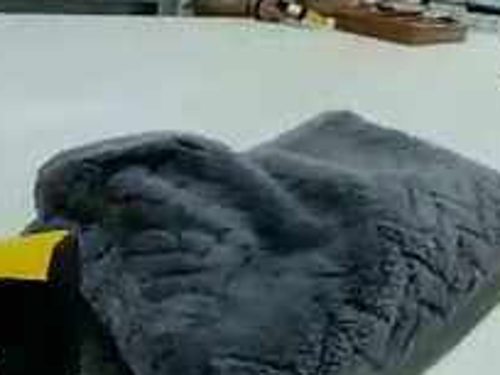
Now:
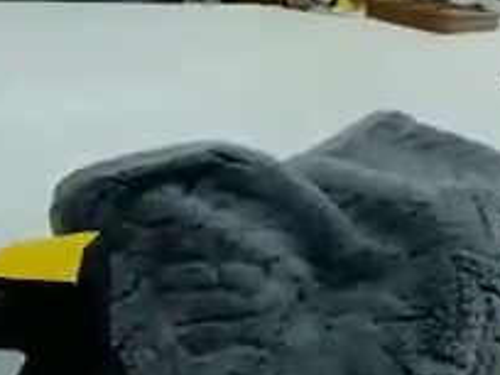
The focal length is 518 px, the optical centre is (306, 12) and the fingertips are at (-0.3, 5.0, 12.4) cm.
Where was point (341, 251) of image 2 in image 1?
[283, 224]
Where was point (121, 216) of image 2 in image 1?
[95, 193]
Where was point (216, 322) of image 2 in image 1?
[174, 276]
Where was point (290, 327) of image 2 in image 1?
[234, 281]
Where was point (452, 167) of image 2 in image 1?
[393, 159]
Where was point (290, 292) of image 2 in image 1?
[238, 256]
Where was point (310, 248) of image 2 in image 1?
[258, 223]
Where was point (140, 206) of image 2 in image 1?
[111, 184]
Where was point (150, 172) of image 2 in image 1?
[120, 156]
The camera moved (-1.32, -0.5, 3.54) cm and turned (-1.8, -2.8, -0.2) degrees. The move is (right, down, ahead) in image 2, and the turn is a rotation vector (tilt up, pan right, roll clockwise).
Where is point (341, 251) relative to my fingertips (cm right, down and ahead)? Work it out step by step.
In image 1: (283, 224)
Lens distortion: too large to triangulate
Depth by eye ≈ 19.0 cm
Right of the camera ≈ 1.4 cm
Down from the camera ≈ 9.5 cm
From the fingertips = (right, down, depth) − fingertips = (1.4, 9.5, 19.0) − (-0.3, 5.0, 12.4) = (1.7, 4.5, 6.6) cm
If I closed now, would that point be between the fingertips? no
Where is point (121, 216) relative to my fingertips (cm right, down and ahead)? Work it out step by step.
In image 1: (95, 193)
Lens distortion: significant, but it mostly cancels in the depth
Without the rotation = (95, 193) rotated by (1.8, 2.8, 0.2) degrees = (125, 171)
Shift in y = 171 − 216 = -45 px
Pixels from centre = 171 − 12 = 159 px
Depth = (focal length × move down − pixels from centre × move ahead) / shift = (518 × (-0.5) − 159 × 3.54) / (-45) = (-259 − 562.86) / (-45) = -821.86 / (-45) = 18.3 cm
Right of the camera ≈ -7.3 cm
Down from the camera ≈ 8.0 cm
From the fingertips = (right, down, depth) − fingertips = (-7.3, 8.0, 18.3) − (-0.3, 5.0, 12.4) = (-7.0, 3.0, 5.9) cm
If I closed now, would that point be between the fingertips? no
